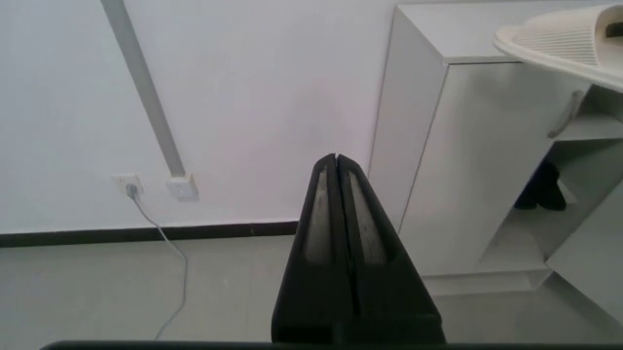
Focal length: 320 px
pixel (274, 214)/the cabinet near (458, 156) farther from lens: pixel (274, 214)
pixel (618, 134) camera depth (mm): 749
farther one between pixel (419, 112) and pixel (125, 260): pixel (125, 260)
